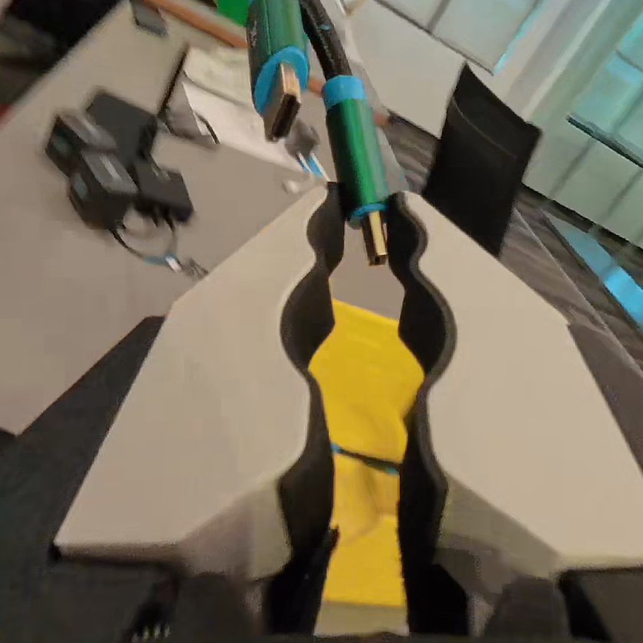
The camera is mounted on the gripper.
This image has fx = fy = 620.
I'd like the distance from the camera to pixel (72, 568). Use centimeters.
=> Around 7 cm.
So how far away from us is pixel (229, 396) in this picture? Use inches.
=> Around 3 in.
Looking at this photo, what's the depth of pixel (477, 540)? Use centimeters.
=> Around 7 cm.
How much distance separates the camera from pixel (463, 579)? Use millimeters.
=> Around 78 mm.
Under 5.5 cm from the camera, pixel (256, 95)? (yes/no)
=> No.
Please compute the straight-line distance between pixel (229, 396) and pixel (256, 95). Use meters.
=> Around 0.08 m.
